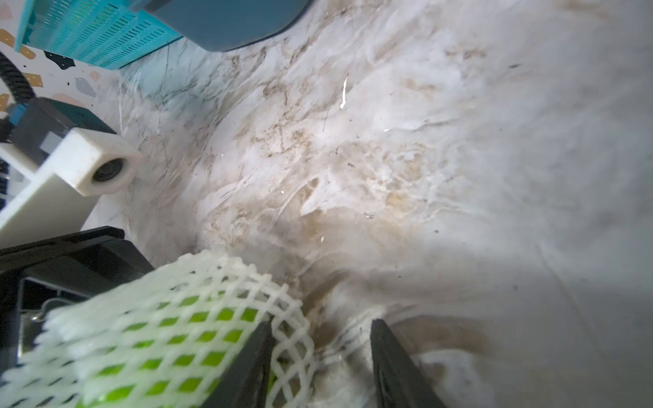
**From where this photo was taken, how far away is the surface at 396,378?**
Approx. 67mm.

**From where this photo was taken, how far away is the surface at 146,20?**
Approx. 236mm.

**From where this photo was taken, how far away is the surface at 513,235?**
Approx. 78mm.

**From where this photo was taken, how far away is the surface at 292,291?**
Approx. 125mm.

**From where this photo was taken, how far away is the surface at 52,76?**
Approx. 478mm.

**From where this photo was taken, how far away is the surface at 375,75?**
Approx. 118mm.

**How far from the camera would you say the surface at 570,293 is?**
Approx. 69mm.

